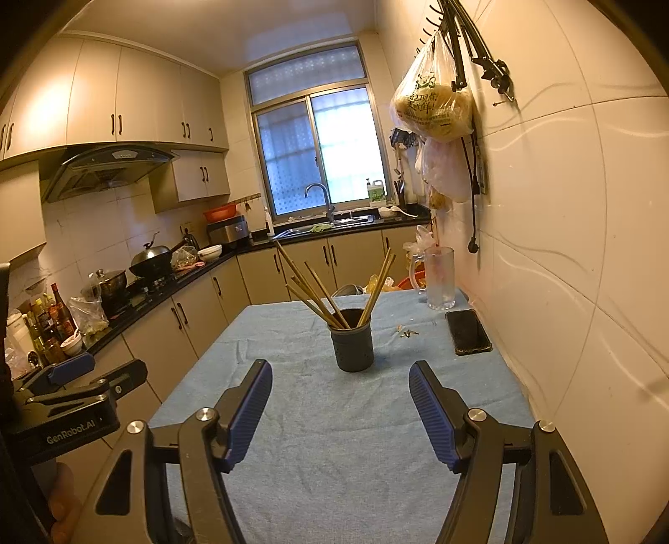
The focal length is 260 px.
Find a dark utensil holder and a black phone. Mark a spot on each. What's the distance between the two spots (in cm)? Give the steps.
Dark utensil holder: pixel (354, 350), depth ≈ 46.0 cm
Black phone: pixel (468, 333), depth ≈ 50.3 cm
Difference in the image plane ≈ 25.1 cm
Depth difference = 50.3 − 46.0 = 4.3 cm
Straight-line distance = √(difference in the image plane² + depth difference²) = √(25.1² + 4.3²) = 25.5 cm
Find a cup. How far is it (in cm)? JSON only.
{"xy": [440, 259], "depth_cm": 58.5}
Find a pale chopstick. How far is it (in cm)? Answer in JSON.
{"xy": [338, 314], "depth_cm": 49.6}
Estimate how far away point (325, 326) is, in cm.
66.1
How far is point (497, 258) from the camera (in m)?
0.635
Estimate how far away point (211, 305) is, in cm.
150.2
